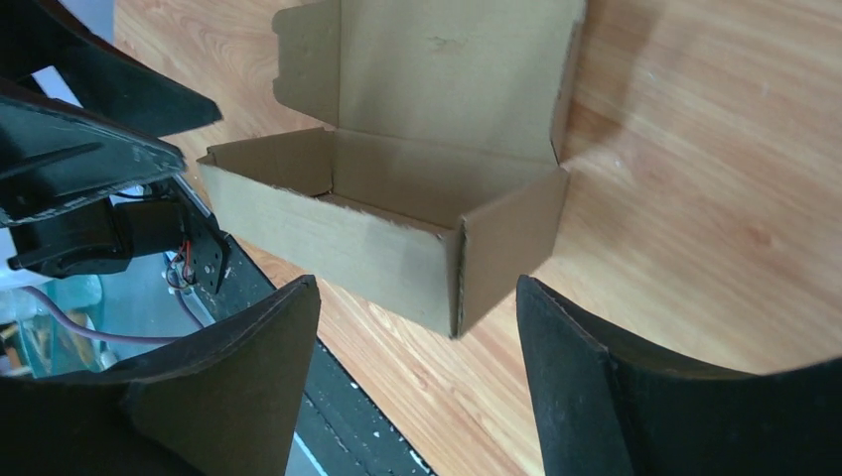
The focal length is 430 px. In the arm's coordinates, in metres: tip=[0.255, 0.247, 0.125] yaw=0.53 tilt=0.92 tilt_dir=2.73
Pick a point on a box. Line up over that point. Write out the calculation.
Box: at (404, 200)
Going straight down, the gripper lands at: (425, 277)
Error right in the image: about -0.092 m
Error up in the image: about 0.017 m
Image right, in the arm's axes = (cos(yaw), sin(yaw)) = (cos(0.53), sin(0.53)) = (0.863, 0.506)
Image up, in the arm's axes = (-sin(yaw), cos(yaw)) = (-0.506, 0.863)
Move = error right * image right + error up * image up = -0.092 * (0.863, 0.506) + 0.017 * (-0.506, 0.863) = (-0.088, -0.032) m
Target = tip + move = (0.255, 0.247) + (-0.088, -0.032) = (0.167, 0.215) m
Length of the move = sqrt((-0.088)^2 + (-0.032)^2) = 0.094 m
Lined up already (within 0.02 m)? 0.094 >= 0.02, so no
